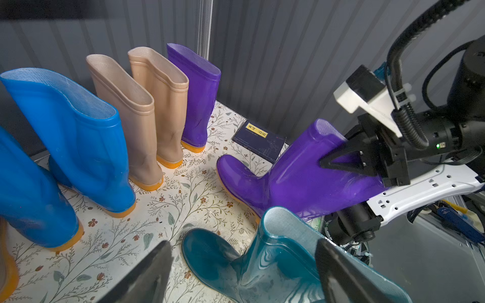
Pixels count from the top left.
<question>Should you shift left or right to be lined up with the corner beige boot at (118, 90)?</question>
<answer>Easy: left.</answer>
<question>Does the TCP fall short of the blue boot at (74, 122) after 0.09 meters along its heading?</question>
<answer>Yes</answer>
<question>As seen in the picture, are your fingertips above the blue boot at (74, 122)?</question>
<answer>No.</answer>
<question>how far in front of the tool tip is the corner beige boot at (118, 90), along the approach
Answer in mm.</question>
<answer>Looks like 218 millimeters.</answer>
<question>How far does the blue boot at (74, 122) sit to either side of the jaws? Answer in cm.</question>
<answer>My estimate is 24.1 centimeters left.</answer>
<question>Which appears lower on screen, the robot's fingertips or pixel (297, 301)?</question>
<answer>Pixel (297, 301) is lower in the image.</answer>
